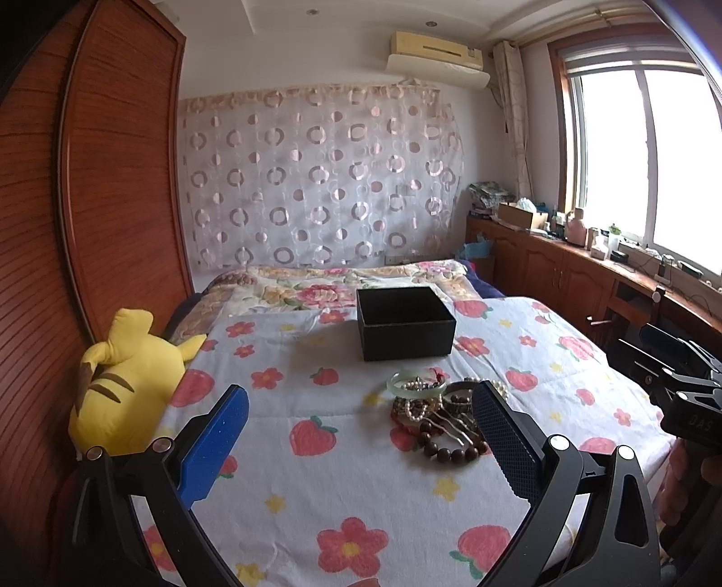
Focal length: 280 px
Prompt: From where this photo was taken, how far away is the point at (453, 400)?
Response: Roughly 28.3cm

Prompt: Length of the straight line joining the point at (192, 266) and the point at (419, 522)?
Response: Roughly 244.4cm

Prompt: What distance separates the point at (330, 141) from the camera?
Response: Roughly 184.5cm

Prompt: What's the range from the camera to the point at (547, 126)?
Response: Roughly 145.3cm

Prompt: I'd like to know the distance between the point at (547, 126) and the point at (357, 407).
Response: Roughly 241.7cm

Prompt: camera to the point at (357, 407) distance pls
Response: Roughly 30.2cm

